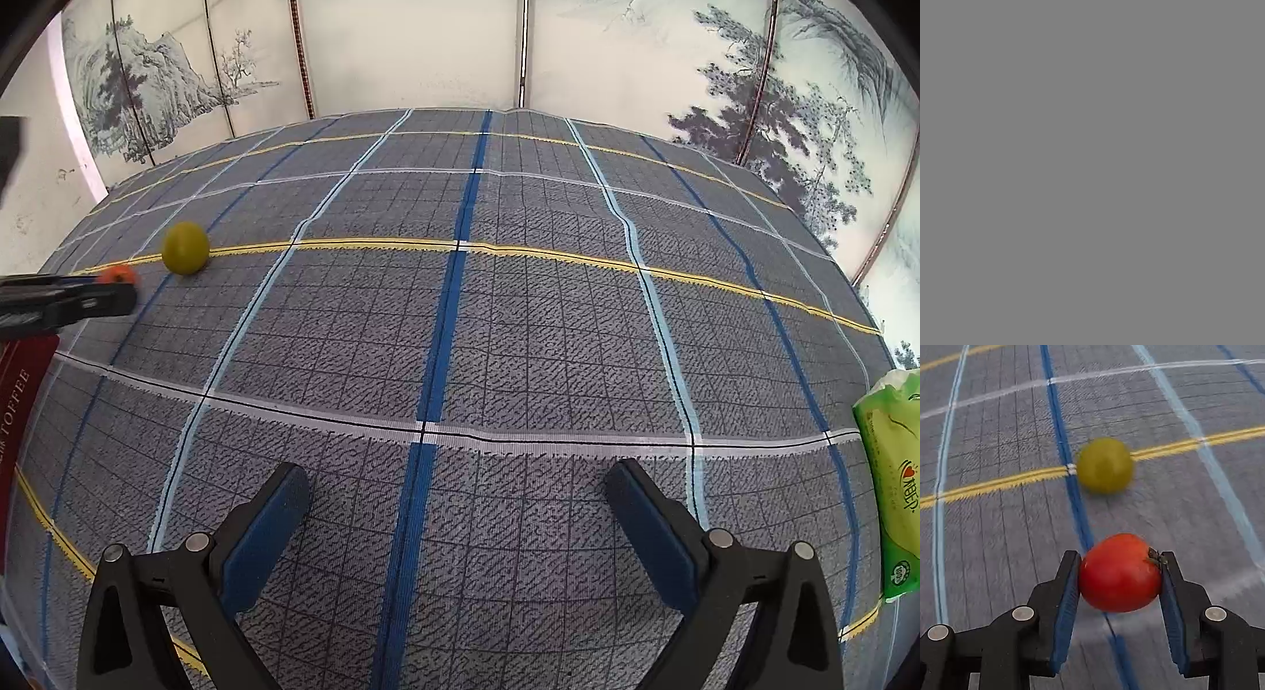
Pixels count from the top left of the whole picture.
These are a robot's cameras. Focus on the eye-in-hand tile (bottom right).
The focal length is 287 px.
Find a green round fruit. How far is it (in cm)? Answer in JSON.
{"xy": [1105, 465], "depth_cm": 17.0}
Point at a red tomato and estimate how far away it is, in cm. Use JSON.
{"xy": [1120, 573], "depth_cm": 10.4}
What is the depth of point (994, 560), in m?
0.165
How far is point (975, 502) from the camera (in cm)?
18.7
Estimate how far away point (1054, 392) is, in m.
0.251
